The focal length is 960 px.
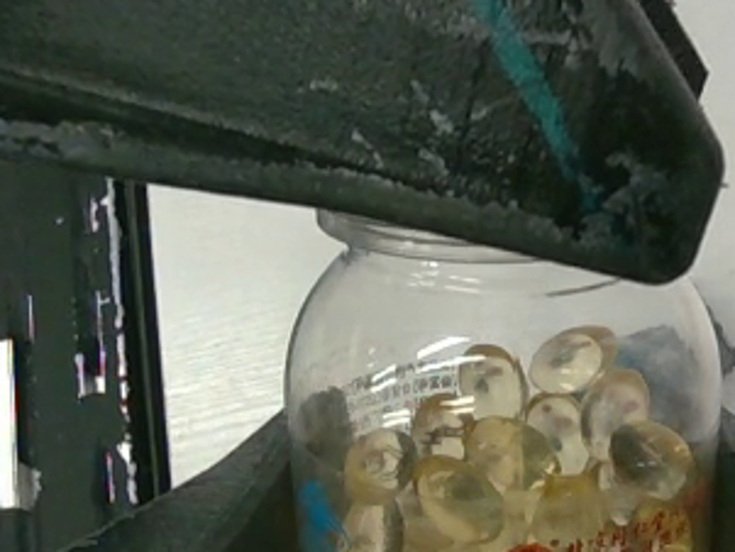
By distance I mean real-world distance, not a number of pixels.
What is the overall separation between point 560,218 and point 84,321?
0.37 meters

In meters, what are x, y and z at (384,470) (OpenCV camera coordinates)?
(0.002, 0.020, 0.096)

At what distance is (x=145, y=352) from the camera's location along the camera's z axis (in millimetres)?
406

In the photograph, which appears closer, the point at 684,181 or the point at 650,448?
the point at 684,181

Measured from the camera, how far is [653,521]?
0.313 ft

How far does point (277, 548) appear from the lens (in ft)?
0.34

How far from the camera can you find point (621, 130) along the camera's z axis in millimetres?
71

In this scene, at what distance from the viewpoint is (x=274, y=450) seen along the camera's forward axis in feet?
0.39

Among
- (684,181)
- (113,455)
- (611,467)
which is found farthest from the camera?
(113,455)

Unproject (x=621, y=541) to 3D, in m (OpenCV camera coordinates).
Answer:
(0.026, 0.027, 0.094)

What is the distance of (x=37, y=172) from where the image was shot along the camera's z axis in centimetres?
44.3

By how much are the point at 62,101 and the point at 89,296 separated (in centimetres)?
35.3

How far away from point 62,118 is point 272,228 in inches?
13.09

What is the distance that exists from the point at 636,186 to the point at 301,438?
4.9 cm

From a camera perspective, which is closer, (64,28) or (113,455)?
(64,28)

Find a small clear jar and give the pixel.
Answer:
(504, 541)

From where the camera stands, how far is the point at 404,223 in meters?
0.08

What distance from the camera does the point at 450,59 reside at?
72mm
